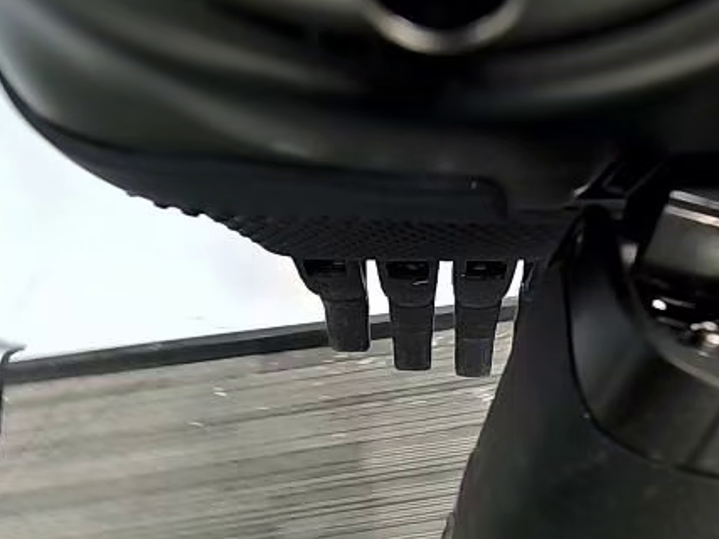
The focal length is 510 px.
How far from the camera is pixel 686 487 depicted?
0.040 meters

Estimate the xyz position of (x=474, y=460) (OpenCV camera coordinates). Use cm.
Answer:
(1.6, 2.6, 6.6)

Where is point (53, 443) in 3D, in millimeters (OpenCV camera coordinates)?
(-332, 195, 602)

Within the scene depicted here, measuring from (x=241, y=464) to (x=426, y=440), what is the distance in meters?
0.200

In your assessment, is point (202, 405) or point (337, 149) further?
point (202, 405)

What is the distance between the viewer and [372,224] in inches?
2.74

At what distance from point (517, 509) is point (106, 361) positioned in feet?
2.124

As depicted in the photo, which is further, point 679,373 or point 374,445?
point 374,445

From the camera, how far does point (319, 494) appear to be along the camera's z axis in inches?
20.54

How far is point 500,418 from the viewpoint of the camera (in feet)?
0.194

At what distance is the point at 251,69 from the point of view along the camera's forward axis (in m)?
0.044

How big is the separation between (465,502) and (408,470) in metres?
0.485

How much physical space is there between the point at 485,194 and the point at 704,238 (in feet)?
0.068

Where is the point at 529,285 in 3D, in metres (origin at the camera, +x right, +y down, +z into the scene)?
(0.027, 0.002, 0.079)

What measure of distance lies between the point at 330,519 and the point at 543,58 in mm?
547

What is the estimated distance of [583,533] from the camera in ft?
0.156

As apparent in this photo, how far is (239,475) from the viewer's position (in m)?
0.546

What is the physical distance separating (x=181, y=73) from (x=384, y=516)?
0.532 metres

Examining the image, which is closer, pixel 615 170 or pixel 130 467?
pixel 615 170

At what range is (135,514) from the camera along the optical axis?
21.71 inches

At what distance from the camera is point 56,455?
59.6 cm
